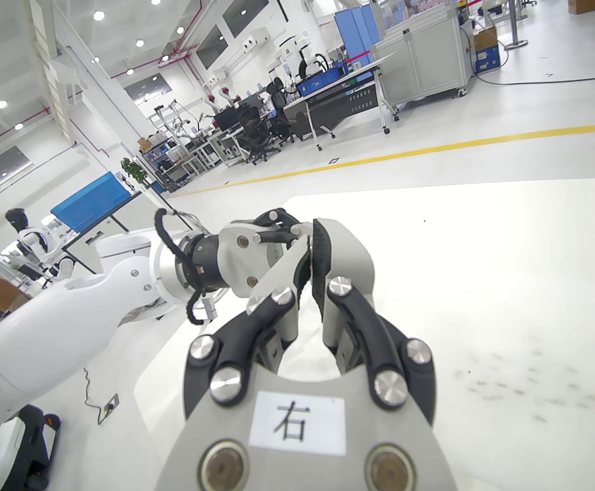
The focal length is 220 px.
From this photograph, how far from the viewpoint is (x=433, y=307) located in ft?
0.866

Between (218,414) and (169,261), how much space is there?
215 millimetres

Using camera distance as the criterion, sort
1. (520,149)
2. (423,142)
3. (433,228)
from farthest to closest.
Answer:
(423,142), (520,149), (433,228)

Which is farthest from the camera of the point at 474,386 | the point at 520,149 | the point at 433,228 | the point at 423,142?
the point at 423,142

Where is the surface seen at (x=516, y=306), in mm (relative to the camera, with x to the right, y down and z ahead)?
(234, 79, 219)

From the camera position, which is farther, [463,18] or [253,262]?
[463,18]

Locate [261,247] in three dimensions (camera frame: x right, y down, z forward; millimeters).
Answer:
(-33, 14, 214)

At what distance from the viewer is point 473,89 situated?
7.261 feet

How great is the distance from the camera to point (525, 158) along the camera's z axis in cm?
122.2

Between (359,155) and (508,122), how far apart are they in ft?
4.080

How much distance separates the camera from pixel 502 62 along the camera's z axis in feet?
7.851

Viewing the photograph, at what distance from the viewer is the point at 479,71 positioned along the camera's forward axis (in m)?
2.485

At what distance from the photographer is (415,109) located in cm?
259.2

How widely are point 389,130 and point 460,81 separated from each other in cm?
85.8

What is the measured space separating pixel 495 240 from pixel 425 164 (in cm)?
167.2

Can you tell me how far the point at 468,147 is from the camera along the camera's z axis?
5.148ft

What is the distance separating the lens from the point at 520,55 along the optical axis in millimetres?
2328

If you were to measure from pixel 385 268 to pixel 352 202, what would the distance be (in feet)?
0.690

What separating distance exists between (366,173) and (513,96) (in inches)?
55.34

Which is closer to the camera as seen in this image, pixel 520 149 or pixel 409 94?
pixel 520 149

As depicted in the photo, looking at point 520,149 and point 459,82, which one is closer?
point 520,149

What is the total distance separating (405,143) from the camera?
6.855ft

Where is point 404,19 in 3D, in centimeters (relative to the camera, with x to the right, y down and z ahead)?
(118.3, -233.6, 227.1)
